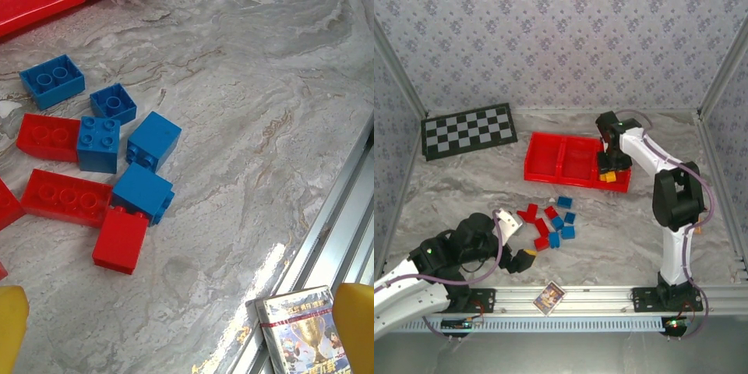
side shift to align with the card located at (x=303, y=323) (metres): 0.097 right
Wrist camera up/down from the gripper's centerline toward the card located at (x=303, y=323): down
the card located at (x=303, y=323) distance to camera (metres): 0.233
